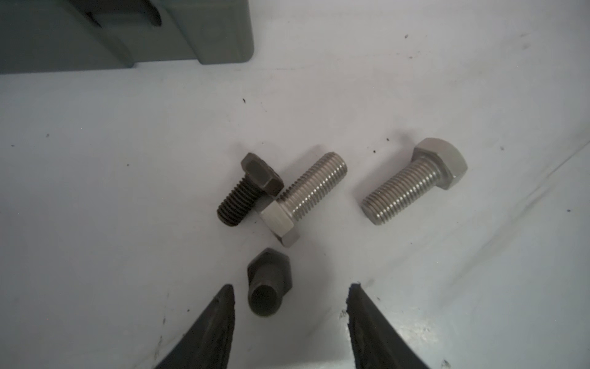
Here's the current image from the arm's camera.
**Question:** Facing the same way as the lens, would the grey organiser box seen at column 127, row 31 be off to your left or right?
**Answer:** Left.

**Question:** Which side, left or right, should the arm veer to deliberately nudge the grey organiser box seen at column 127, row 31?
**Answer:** Left.

